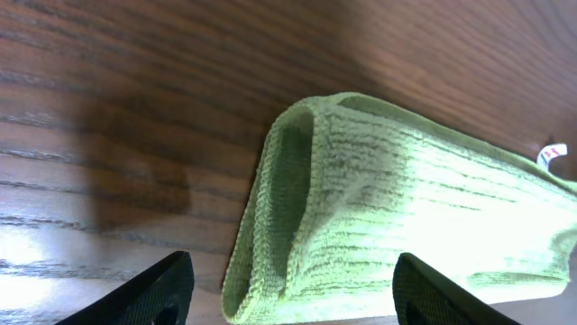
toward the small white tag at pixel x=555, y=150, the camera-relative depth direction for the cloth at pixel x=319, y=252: farther
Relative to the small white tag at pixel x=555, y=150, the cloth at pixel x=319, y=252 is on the left in the image.
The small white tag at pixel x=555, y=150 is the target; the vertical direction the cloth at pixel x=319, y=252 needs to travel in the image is up.
